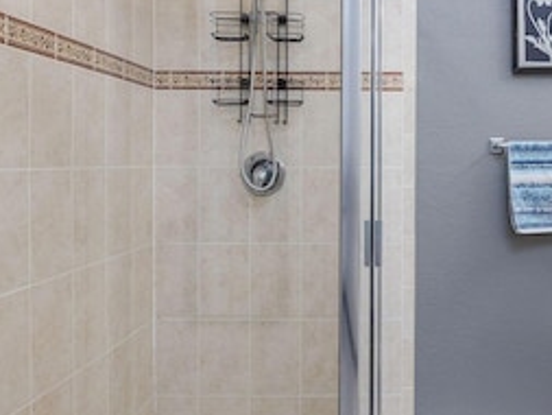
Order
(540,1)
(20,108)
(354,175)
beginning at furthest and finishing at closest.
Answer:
(540,1) > (20,108) > (354,175)

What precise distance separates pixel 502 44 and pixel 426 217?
0.70m

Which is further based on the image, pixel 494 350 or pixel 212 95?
pixel 494 350

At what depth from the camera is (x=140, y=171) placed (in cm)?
159

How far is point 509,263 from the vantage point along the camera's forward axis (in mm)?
2101

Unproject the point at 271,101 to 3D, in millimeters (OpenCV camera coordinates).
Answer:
(2, -257, 1436)

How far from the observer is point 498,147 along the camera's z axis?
80.9 inches

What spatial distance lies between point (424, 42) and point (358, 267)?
4.31 feet

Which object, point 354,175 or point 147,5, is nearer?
point 354,175

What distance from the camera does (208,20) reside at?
1.48 m

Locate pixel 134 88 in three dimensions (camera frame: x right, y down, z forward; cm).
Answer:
(-33, -30, 156)

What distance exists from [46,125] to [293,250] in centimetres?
61

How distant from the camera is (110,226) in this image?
1587 mm

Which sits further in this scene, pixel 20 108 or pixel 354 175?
pixel 20 108

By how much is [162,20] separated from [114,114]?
26 centimetres

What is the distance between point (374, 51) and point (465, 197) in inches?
33.3

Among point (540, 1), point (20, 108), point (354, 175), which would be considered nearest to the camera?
point (354, 175)

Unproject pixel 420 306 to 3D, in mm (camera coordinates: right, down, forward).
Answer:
(550, 367, 2180)

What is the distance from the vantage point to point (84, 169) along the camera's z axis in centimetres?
154

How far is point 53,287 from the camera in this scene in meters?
1.50

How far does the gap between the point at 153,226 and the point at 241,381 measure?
1.49 feet

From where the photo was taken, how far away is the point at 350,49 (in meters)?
0.95

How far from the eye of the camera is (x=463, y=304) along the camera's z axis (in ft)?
7.04
